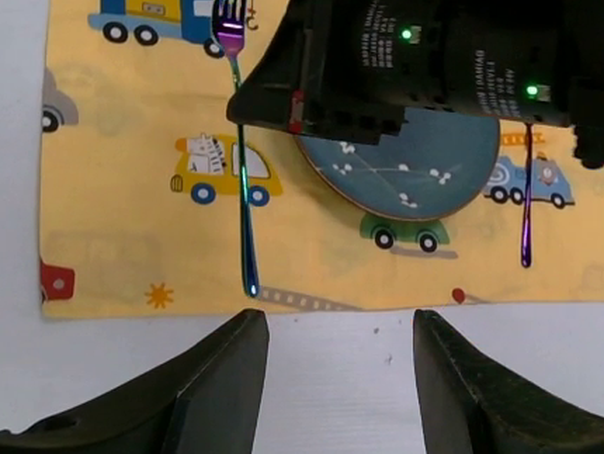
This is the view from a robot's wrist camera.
viewer distance to the point at (x=276, y=356) (cm) = 42.6
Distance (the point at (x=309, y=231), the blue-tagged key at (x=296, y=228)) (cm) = not in this picture
dark blue plate (x, y) = (x=396, y=173)
